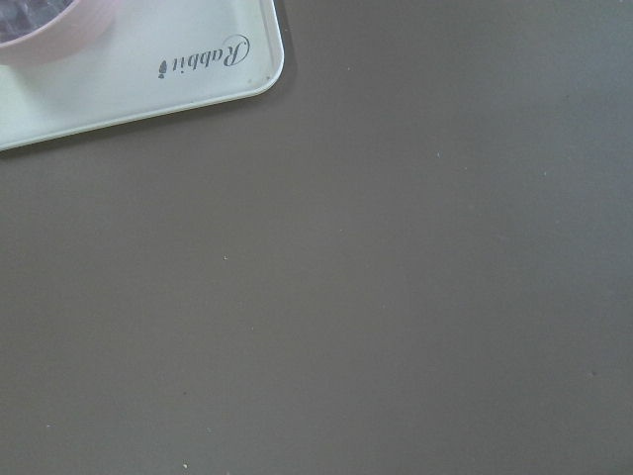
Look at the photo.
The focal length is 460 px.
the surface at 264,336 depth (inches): 15.7
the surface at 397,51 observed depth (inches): 16.3
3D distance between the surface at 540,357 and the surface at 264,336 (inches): 9.3
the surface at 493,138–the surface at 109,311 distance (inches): 14.6
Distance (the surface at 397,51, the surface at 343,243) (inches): 7.1
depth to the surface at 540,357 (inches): 15.3
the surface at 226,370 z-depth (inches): 15.6
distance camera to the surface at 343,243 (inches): 15.8
